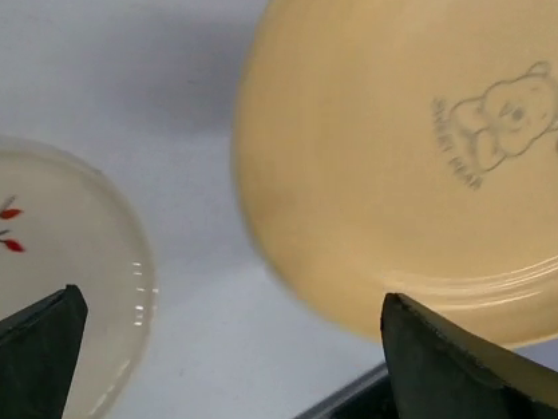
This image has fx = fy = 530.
Question: Tell me which of the spot at pixel (54, 48) and the spot at pixel (249, 72) sits nearer to the lens.
A) the spot at pixel (249, 72)
B) the spot at pixel (54, 48)
Answer: A

Question: depth from camera for the spot at pixel (279, 208)
A) 57.9 centimetres
B) 33.4 centimetres
C) 19.3 centimetres
Answer: C

Question: How far is the spot at pixel (15, 304) from where the picture was taken?
A) 58.2 centimetres
B) 16.0 centimetres
C) 30.5 centimetres
D) 111.1 centimetres
Answer: C

Question: Of the spot at pixel (533, 321) and the spot at pixel (513, 51), which lies nearer to the camera?
A) the spot at pixel (533, 321)
B) the spot at pixel (513, 51)
Answer: B

Question: Guess how far the spot at pixel (210, 329) is from the lens.
A) 25.9 centimetres
B) 43.6 centimetres
Answer: B

